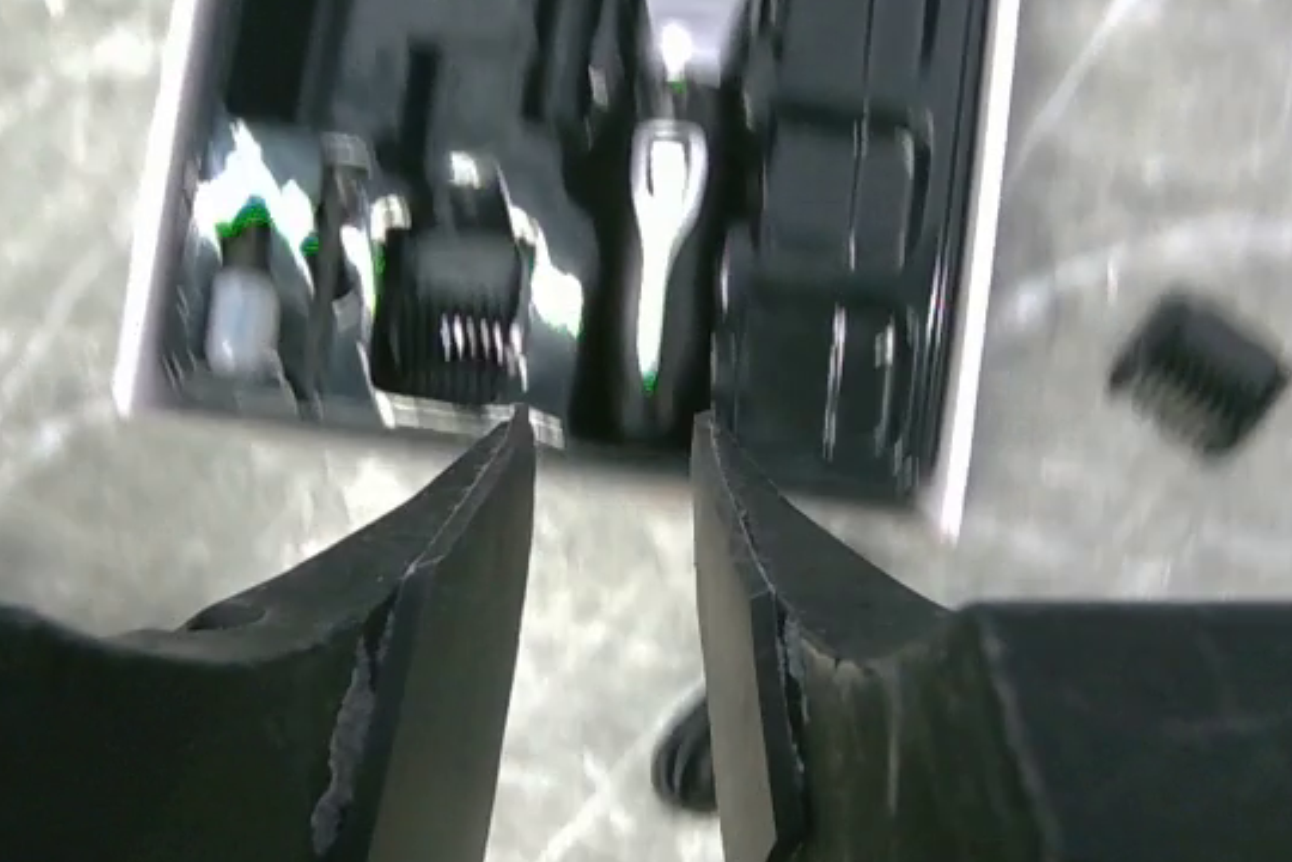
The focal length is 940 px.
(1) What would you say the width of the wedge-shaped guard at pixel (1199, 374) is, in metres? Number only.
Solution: 0.050
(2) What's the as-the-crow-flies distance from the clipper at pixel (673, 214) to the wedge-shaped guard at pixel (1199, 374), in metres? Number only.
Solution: 0.191
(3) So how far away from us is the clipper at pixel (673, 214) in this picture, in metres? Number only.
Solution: 0.305
